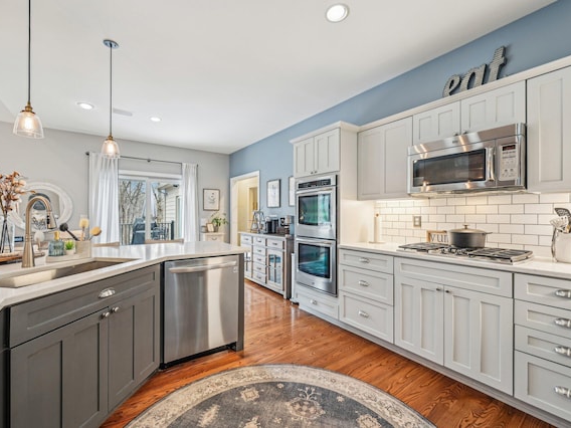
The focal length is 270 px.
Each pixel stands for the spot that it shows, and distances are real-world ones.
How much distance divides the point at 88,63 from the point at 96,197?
287 centimetres

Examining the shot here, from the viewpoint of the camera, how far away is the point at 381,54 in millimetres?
2615

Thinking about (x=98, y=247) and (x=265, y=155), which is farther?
(x=265, y=155)

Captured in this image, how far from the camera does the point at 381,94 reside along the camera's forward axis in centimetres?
320

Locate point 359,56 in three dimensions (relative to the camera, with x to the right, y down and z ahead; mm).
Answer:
(702, -1506, 2634)

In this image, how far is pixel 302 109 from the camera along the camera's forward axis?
153 inches

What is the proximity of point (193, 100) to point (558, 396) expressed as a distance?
418 cm

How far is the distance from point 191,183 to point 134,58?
3402 millimetres

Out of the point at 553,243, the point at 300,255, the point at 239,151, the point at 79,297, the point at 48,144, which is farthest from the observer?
the point at 239,151

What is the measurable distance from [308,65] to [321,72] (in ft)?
0.68

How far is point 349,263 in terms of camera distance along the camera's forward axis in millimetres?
2864

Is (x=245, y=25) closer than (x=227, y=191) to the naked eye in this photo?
Yes

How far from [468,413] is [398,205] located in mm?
1890

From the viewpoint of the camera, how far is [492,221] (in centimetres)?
237

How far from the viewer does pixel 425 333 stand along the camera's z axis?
87.0 inches

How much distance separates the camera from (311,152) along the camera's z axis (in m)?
3.38

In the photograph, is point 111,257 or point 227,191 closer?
point 111,257

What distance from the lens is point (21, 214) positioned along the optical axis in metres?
4.53

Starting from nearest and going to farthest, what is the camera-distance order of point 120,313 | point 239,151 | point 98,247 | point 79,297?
point 79,297
point 120,313
point 98,247
point 239,151

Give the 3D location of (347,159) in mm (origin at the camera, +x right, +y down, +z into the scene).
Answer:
(683, -611, 3062)

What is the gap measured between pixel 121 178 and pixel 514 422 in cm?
615

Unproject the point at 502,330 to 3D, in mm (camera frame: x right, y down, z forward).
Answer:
(1388, 746, 1805)

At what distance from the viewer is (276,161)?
4923 mm
